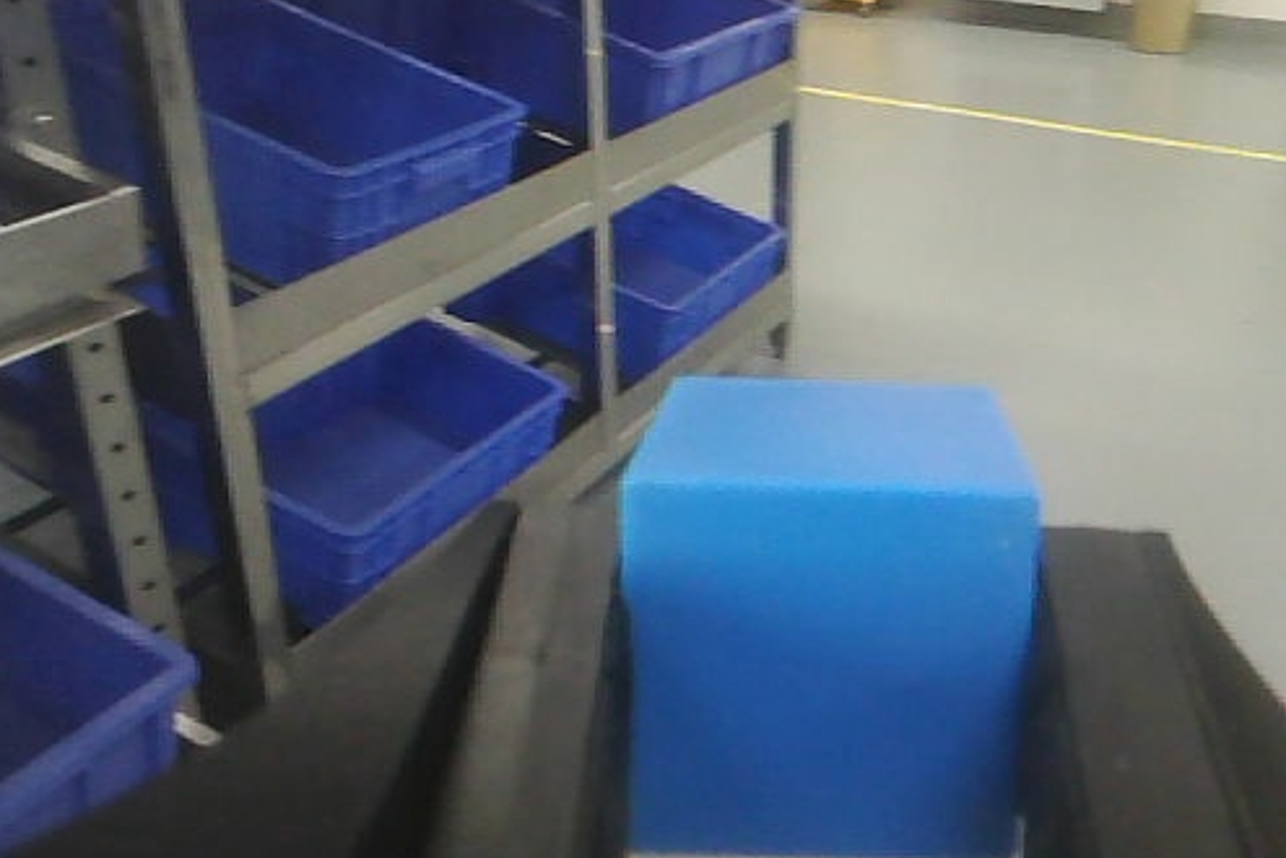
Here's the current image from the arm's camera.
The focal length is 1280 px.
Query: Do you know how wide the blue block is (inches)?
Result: 1.2 in.
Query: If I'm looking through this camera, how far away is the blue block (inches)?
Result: 4.0 in.
